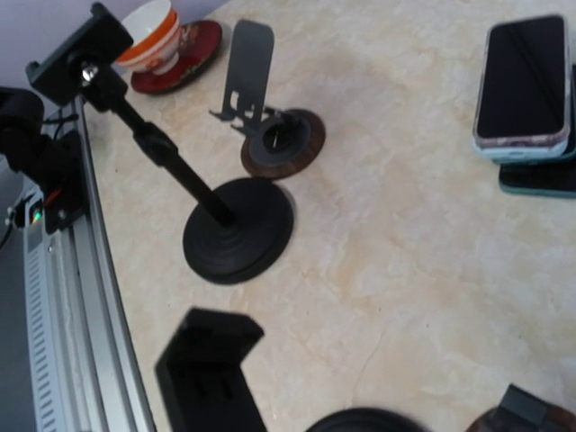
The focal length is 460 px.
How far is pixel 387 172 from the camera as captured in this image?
0.404 m

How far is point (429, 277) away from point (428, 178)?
0.093 meters

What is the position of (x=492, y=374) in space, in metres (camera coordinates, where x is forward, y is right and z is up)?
(0.279, 0.138, -0.105)

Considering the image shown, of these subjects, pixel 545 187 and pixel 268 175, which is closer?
pixel 545 187

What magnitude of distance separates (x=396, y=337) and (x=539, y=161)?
6.91 inches

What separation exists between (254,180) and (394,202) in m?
0.138

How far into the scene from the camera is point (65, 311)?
47.0 centimetres

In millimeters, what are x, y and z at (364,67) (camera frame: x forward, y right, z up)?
(493, 91, 166)

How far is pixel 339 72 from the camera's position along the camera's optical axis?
0.505m

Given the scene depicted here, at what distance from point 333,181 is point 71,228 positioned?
348mm

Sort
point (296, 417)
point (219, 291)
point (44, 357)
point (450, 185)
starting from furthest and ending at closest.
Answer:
point (44, 357), point (219, 291), point (450, 185), point (296, 417)

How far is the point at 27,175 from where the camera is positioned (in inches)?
22.26

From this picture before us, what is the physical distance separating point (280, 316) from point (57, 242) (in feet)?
1.109

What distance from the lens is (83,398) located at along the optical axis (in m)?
0.399

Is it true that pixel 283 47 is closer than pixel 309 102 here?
No

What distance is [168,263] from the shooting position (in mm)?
450

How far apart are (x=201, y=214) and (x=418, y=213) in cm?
20.3

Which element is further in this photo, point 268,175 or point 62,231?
point 62,231

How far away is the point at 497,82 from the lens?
360mm

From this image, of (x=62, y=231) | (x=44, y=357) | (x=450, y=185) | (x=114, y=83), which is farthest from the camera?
(x=62, y=231)

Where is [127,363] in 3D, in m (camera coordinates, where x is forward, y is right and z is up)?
(0.402, -0.145, -0.136)

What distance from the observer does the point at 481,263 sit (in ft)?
1.062

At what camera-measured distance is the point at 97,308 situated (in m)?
0.455
